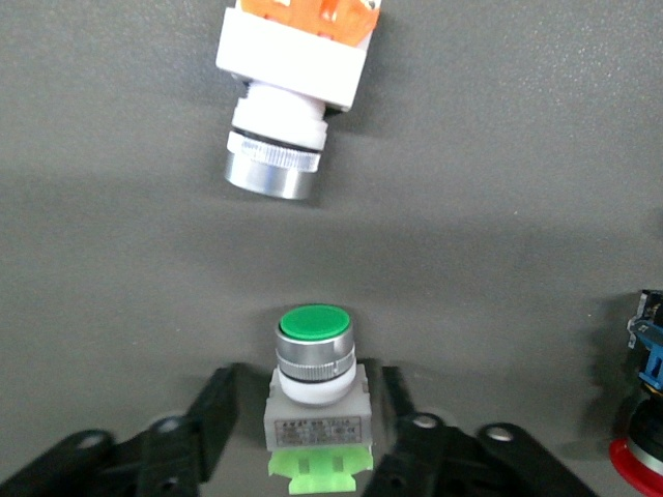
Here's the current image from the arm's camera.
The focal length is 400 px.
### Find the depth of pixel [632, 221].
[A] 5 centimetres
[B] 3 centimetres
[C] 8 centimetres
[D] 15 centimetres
D

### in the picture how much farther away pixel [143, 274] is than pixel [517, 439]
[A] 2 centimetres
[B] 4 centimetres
B

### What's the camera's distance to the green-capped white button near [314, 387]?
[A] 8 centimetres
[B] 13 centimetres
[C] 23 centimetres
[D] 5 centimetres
B

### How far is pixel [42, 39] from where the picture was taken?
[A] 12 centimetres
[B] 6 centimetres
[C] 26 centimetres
A

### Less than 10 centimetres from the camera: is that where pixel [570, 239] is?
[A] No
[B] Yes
A

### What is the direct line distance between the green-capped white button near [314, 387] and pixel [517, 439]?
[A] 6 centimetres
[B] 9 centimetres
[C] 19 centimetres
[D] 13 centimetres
A

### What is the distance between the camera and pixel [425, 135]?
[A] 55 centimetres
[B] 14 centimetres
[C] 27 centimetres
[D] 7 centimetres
B

